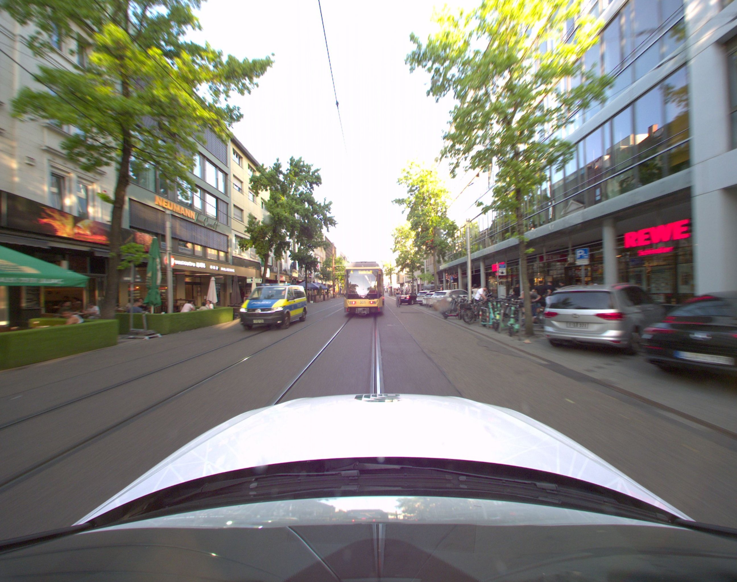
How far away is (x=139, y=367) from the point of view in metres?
6.09

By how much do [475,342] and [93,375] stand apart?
9.23 m

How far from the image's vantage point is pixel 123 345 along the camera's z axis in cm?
927

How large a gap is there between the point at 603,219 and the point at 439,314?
983 centimetres

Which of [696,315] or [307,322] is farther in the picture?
[307,322]

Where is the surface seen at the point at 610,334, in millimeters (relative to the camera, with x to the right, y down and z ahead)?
(5270, 990, 6134)

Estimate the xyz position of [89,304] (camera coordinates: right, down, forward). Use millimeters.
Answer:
(-12586, 667, 12213)

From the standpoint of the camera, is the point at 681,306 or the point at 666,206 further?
the point at 666,206

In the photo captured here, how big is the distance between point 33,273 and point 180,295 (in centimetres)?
1419

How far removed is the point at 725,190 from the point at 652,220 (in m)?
4.59

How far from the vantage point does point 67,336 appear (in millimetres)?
7603

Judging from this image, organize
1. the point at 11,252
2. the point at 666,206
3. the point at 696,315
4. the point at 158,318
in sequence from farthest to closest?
the point at 158,318
the point at 666,206
the point at 11,252
the point at 696,315

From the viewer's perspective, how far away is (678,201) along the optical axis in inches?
348

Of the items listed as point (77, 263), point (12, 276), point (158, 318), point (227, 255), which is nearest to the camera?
point (12, 276)

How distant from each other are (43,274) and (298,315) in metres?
8.42

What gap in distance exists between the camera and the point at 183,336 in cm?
1050

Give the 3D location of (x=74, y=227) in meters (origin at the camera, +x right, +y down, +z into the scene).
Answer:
(-11.60, -2.36, 10.70)

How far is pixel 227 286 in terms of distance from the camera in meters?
25.9

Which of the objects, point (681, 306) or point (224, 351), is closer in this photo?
point (681, 306)

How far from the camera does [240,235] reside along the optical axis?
1140 inches

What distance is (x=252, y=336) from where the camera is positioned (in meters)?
10.1

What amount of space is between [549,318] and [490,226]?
19.0 meters

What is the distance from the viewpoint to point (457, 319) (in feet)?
50.2
